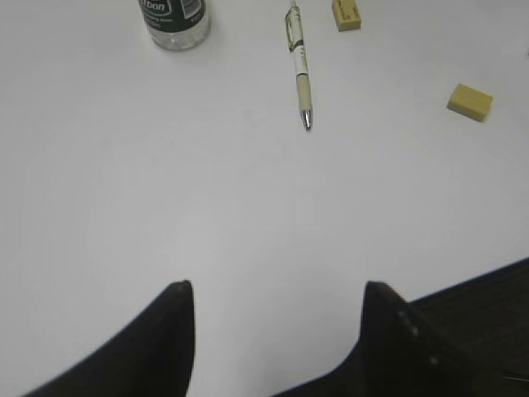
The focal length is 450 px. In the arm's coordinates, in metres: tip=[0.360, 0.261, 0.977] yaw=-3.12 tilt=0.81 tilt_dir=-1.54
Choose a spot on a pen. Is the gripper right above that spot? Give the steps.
Pen: at (294, 17)
Spot straight below the gripper: (273, 369)
Offset right in the picture ≈ 0.019 m
Offset up in the picture ≈ 0.315 m
Picture right, in the arm's axes = (cos(yaw), sin(yaw)) = (cos(-3.12), sin(-3.12)) = (-1.000, -0.022)
Picture up, in the arm's axes = (-sin(yaw), cos(yaw)) = (0.022, -1.000)
Move = offset right × picture right + offset up × picture up = 0.019 × (-1.000, -0.022) + 0.315 × (0.022, -1.000) = (-0.012, -0.315) m
Goal = tip + move = (0.360, 0.261) + (-0.012, -0.315) = (0.348, -0.054) m
Length of the move = √((-0.012)² + (-0.315)²) = 0.315 m
Lined up (within 0.02 m)? 0.315 ≥ 0.02, so no
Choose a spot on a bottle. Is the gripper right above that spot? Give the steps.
Bottle: at (175, 12)
Spot straight below the gripper: (273, 369)
Offset right in the picture ≈ -0.085 m
Offset up in the picture ≈ 0.280 m
Picture right, in the arm's axes = (cos(yaw), sin(yaw)) = (cos(-3.12), sin(-3.12)) = (-1.000, -0.022)
Picture up, in the arm's axes = (-sin(yaw), cos(yaw)) = (0.022, -1.000)
Move = offset right × picture right + offset up × picture up = -0.085 × (-1.000, -0.022) + 0.280 × (0.022, -1.000) = (0.091, -0.278) m
Goal = tip + move = (0.360, 0.261) + (0.091, -0.278) = (0.451, -0.017) m
Length of the move = √(0.091² + (-0.278)²) = 0.293 m
Lined up (within 0.02 m)? 0.293 ≥ 0.02, so no
